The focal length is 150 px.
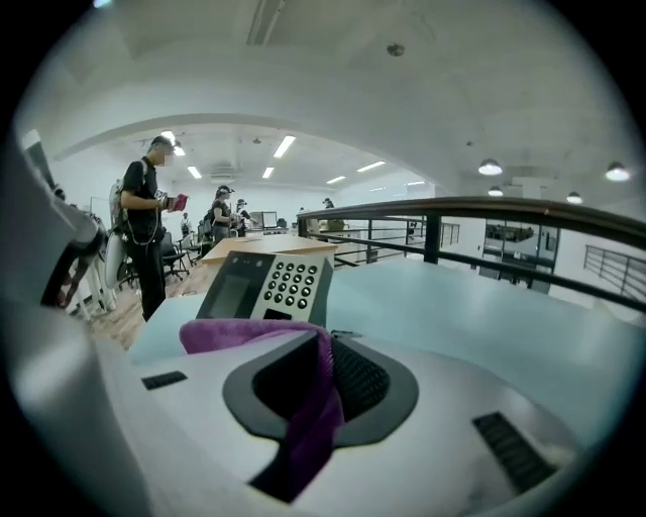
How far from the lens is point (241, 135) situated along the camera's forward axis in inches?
125.79

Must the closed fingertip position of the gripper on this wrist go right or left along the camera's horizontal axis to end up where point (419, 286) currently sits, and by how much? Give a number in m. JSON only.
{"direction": "right", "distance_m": 0.241}

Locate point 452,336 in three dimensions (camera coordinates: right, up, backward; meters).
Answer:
(0.178, -0.113, -0.158)

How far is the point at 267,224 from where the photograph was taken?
396.4 centimetres

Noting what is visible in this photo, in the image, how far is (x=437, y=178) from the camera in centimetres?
340.9

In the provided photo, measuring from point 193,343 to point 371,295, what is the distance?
0.29 meters

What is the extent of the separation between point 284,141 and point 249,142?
1.61 meters

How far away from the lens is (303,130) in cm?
170.4

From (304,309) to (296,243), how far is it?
99.2cm

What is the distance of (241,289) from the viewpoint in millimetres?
156

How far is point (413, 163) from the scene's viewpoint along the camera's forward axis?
2.78 m

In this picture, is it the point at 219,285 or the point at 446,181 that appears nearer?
the point at 219,285

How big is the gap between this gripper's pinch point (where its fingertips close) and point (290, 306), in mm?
35

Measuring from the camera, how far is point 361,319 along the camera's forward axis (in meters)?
0.22

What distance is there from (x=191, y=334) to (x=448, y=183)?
19.491 feet

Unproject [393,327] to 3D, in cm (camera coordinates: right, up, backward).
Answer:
(9.9, -10.5, -19.6)

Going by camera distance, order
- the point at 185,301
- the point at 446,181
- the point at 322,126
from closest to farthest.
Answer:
the point at 185,301
the point at 322,126
the point at 446,181

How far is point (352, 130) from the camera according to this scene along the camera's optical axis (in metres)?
1.90

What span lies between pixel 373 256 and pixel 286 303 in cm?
298.6

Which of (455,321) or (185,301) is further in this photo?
(185,301)

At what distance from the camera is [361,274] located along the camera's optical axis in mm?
429

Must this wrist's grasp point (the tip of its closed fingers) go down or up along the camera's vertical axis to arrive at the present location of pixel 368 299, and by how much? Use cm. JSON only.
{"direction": "down", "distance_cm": 3.3}

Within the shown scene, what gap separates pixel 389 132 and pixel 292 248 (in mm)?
2840

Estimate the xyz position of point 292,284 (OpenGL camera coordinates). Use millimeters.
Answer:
(-31, -28, -143)

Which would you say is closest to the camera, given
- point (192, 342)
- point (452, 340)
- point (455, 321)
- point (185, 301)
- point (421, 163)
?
point (192, 342)

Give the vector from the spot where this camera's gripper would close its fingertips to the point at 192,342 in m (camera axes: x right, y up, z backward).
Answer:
(-0.120, -0.032, 0.000)

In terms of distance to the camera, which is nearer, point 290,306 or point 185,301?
point 290,306
